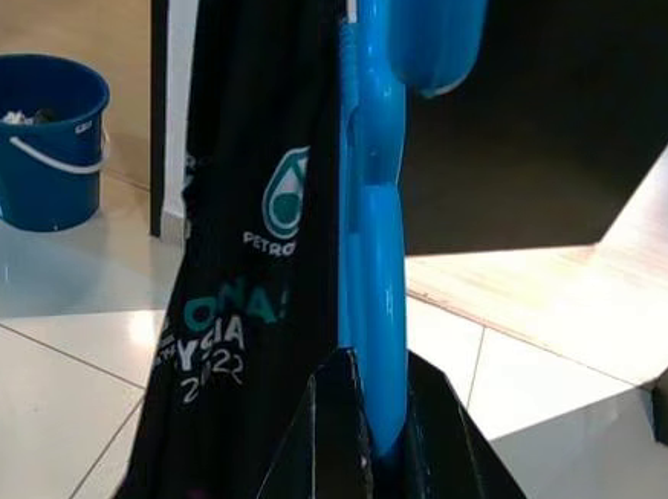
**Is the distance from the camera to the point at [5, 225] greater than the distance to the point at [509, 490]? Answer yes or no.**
yes

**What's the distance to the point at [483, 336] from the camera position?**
1.300 metres

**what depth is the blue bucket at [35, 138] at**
1.114 metres

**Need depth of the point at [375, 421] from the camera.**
0.079 metres

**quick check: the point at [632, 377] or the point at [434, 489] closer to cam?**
the point at [434, 489]

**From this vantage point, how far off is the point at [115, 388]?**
1.038 metres

